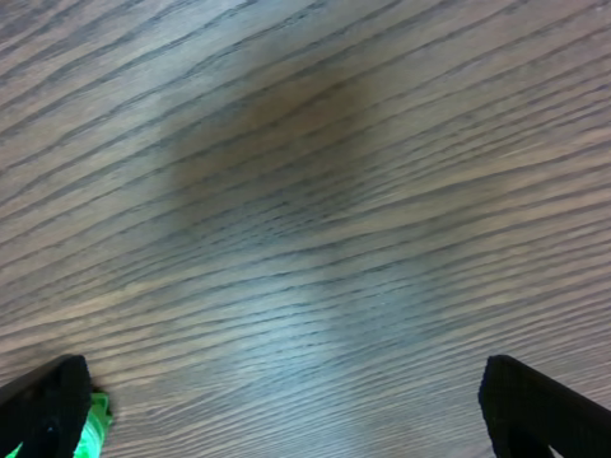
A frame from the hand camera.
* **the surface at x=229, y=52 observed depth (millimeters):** 149
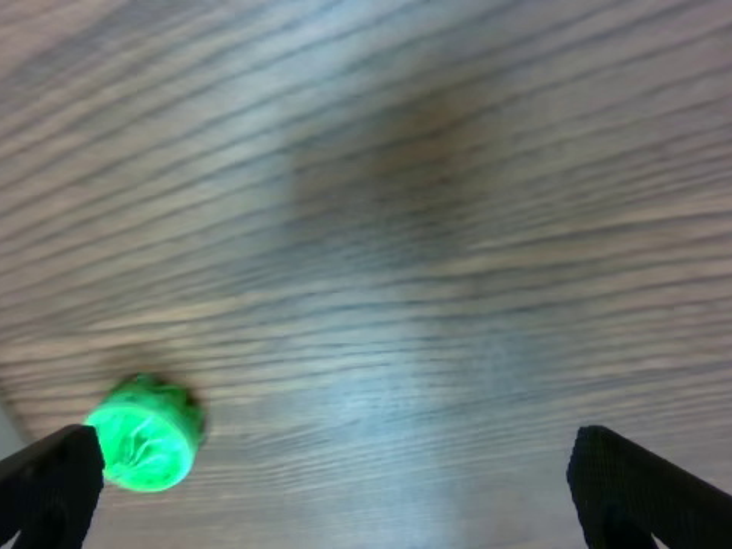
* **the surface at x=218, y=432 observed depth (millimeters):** 240
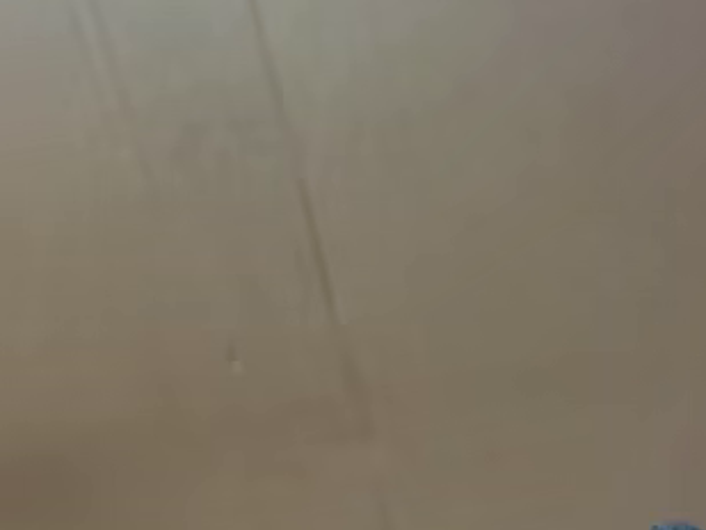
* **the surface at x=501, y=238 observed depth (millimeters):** 604
